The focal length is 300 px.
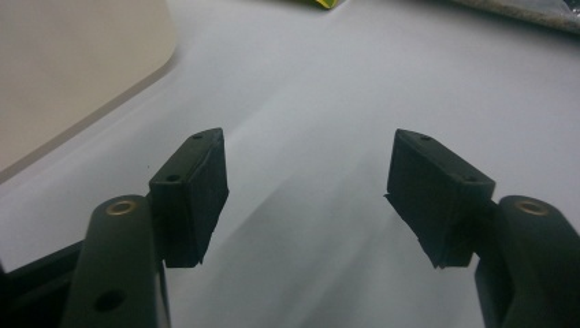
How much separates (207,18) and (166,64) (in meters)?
0.044

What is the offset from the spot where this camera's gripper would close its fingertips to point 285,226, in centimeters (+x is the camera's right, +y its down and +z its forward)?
(-0.7, 2.8, 0.4)

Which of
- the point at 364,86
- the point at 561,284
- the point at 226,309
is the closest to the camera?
the point at 561,284

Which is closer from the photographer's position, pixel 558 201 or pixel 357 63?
pixel 558 201

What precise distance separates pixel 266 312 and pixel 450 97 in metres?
0.125

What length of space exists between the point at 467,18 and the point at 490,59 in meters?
0.035

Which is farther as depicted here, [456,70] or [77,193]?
[456,70]

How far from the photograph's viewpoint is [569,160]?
12.3 cm

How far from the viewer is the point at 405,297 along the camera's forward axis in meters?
0.098

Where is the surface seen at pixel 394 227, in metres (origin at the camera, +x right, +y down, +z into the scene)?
(0.039, 0.024, 0.110)

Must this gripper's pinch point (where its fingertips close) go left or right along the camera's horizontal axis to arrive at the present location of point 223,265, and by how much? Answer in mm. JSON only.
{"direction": "left", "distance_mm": 28}

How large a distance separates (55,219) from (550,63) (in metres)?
0.240

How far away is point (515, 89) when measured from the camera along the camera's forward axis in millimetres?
143

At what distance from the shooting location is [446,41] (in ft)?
0.531

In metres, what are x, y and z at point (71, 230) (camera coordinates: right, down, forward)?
(-0.084, 0.025, 0.113)

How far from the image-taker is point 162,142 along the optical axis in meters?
0.133

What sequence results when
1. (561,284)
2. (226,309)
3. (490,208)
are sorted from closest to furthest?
1. (561,284)
2. (490,208)
3. (226,309)

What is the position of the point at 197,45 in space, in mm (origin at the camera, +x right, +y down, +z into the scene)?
(-52, -67, 167)

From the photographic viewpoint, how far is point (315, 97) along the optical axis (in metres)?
0.145

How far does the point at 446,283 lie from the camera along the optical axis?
100mm

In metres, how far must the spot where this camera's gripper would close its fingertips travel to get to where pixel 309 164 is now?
0.019

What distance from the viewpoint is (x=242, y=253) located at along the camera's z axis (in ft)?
0.352

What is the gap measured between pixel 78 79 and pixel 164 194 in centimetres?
8.6

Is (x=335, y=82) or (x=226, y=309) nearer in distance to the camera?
(x=226, y=309)

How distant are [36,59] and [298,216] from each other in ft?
0.363

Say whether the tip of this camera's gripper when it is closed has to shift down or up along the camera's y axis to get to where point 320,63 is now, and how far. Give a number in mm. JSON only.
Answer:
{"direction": "up", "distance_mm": 49}

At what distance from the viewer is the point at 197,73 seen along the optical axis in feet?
0.510
